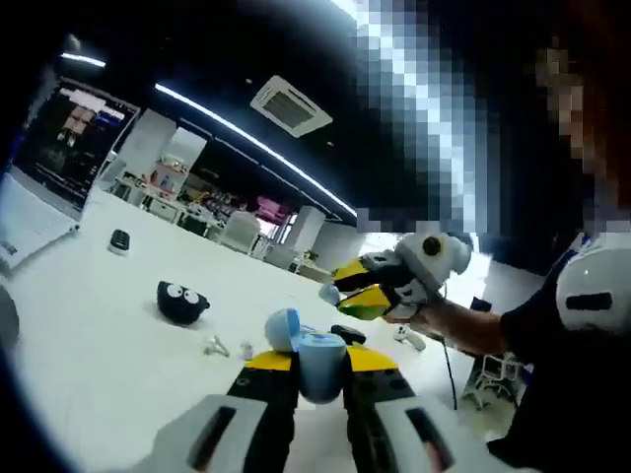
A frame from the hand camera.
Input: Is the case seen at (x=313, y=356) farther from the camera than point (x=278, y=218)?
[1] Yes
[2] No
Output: [2] No
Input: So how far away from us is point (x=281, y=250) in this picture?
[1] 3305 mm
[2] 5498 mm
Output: [1] 3305 mm
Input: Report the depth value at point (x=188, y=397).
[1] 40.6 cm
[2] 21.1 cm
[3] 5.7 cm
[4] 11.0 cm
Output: [4] 11.0 cm
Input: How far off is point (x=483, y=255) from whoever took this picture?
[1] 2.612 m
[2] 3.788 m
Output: [2] 3.788 m
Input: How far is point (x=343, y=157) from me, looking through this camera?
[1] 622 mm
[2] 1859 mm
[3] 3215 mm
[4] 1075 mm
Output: [3] 3215 mm
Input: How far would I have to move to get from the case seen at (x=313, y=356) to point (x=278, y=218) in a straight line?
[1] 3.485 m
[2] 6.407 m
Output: [1] 3.485 m
